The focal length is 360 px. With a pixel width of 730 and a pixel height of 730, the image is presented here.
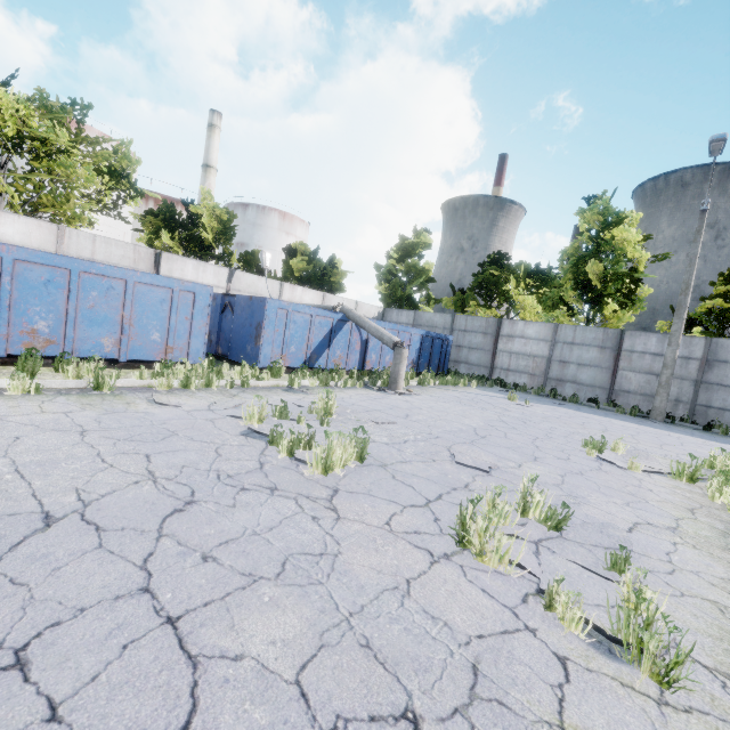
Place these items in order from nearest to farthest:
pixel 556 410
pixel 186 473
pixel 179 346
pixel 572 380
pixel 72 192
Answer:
1. pixel 186 473
2. pixel 179 346
3. pixel 556 410
4. pixel 72 192
5. pixel 572 380

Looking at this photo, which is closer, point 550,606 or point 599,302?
point 550,606

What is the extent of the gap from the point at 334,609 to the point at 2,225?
15.7m

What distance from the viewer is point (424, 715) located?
1689 mm

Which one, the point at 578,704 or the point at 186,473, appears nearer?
the point at 578,704

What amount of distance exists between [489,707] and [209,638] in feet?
4.76

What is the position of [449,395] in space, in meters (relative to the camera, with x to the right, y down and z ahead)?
(3.04, 1.08, 13.08)

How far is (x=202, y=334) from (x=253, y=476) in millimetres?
6797

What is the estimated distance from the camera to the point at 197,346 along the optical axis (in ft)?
31.5

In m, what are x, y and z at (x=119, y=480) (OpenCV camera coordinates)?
(-2.29, 1.08, 3.39)

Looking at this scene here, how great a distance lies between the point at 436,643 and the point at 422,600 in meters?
0.34

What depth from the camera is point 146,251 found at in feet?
47.6

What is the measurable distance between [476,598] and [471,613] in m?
0.17

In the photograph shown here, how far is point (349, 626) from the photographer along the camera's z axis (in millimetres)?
2131

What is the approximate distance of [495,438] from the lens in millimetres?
7465

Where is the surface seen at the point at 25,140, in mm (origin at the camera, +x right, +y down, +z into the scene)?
(-12202, -8060, 13125)

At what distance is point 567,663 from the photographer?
2113 millimetres

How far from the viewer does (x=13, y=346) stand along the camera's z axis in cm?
702

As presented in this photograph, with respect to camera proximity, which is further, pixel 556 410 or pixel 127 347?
pixel 556 410

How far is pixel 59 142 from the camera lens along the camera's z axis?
13.1m

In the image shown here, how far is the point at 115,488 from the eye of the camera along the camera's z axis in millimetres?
3244

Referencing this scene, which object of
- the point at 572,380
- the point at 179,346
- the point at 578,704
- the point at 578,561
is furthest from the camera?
the point at 572,380

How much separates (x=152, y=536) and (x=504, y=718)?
2.44 metres
